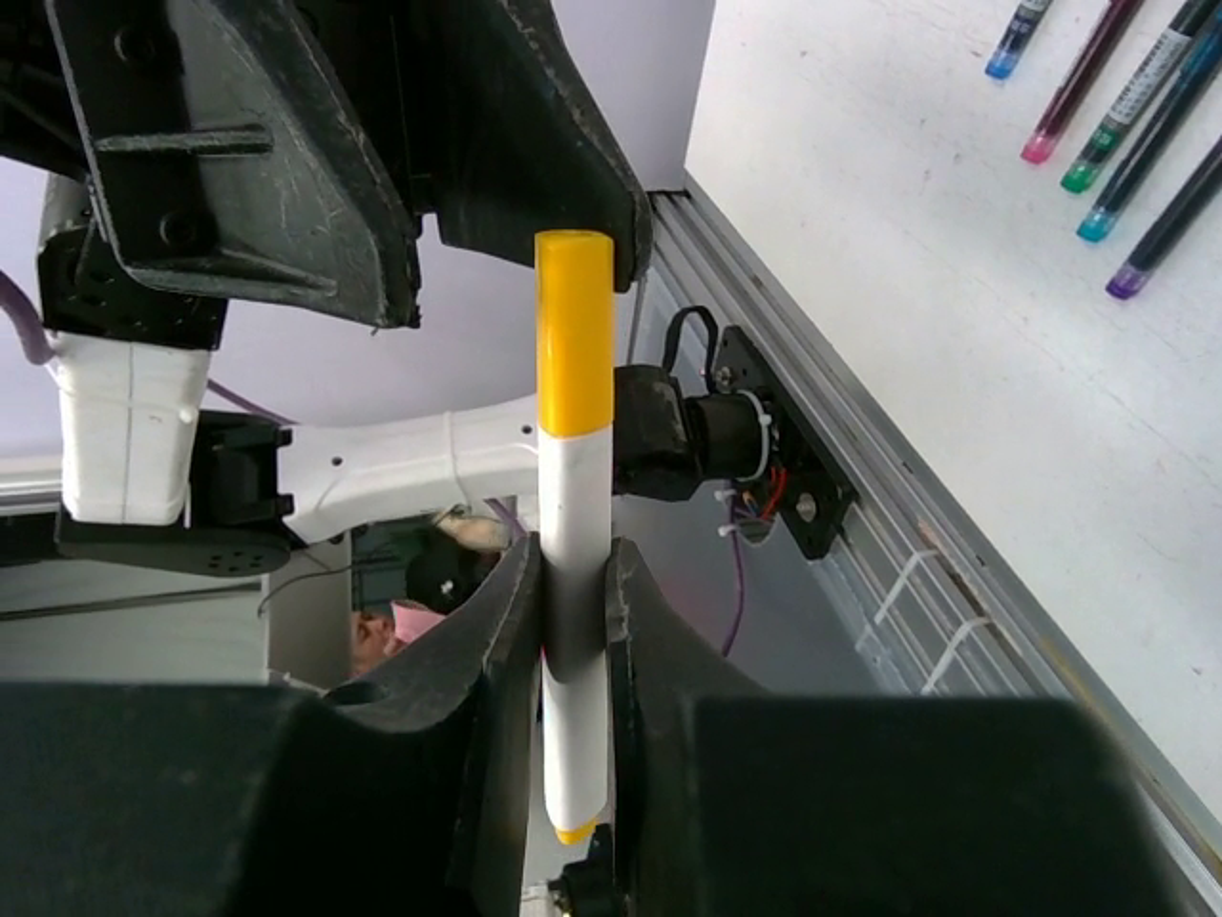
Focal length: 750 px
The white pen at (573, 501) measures 0.5 inches across.
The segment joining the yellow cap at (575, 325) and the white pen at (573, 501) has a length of 1.1 inches.
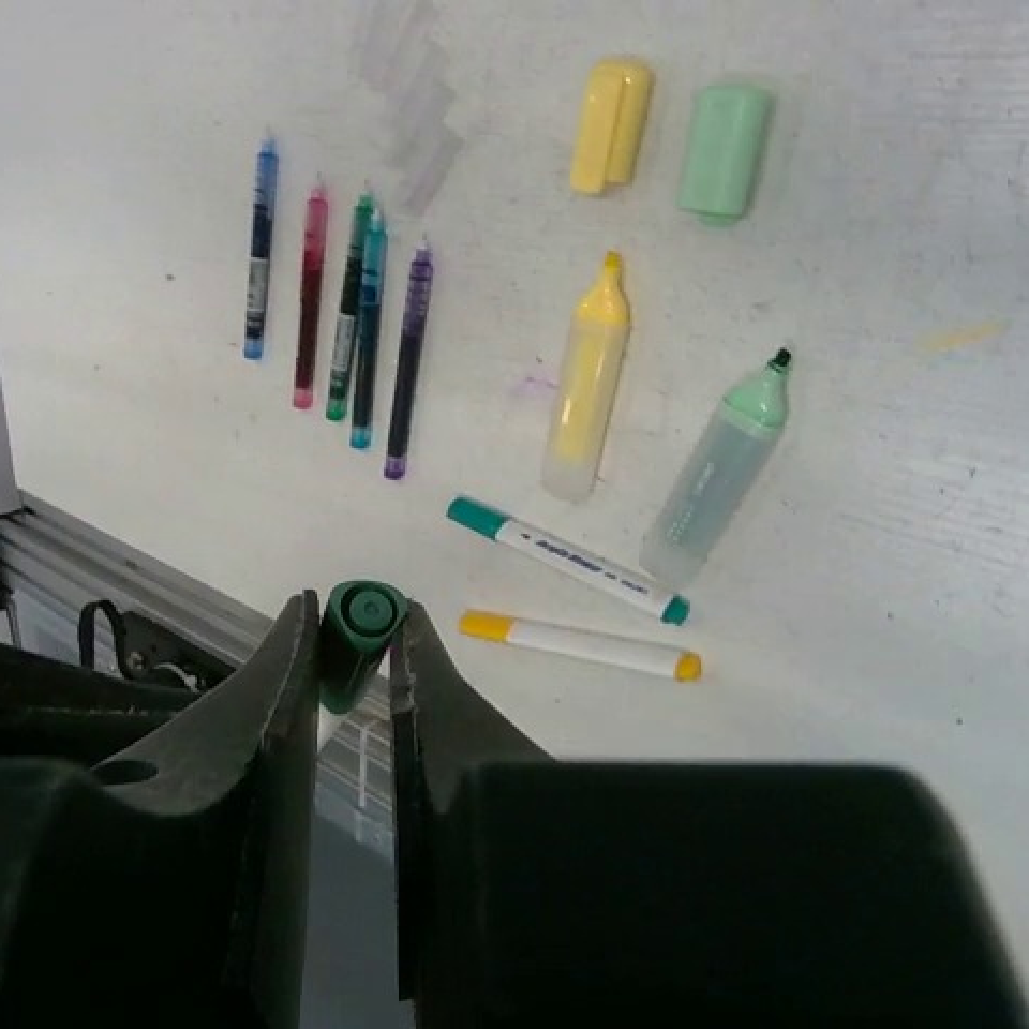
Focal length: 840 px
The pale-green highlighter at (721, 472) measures 1.0 inches across.
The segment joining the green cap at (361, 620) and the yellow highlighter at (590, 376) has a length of 9.2 inches.
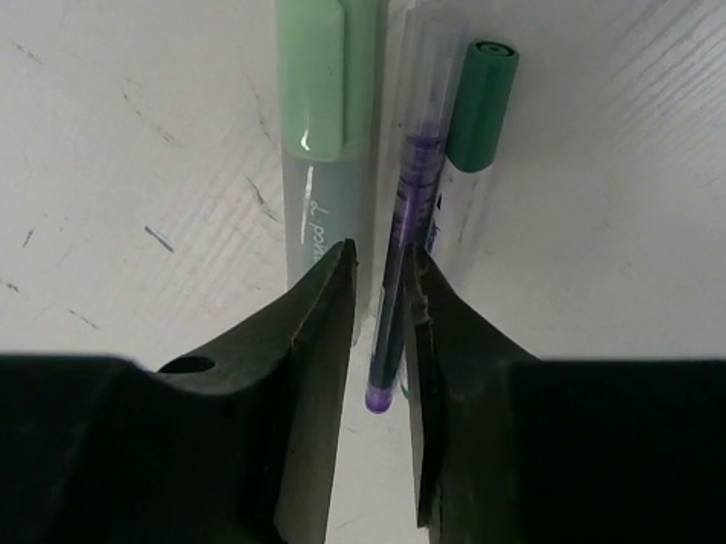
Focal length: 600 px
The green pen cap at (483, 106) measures 0.5 inches across.
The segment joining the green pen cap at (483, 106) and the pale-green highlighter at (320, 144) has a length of 1.6 inches.
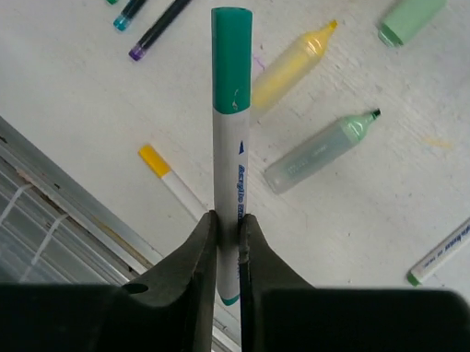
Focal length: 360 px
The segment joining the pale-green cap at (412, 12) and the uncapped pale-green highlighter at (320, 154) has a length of 4.6 inches.
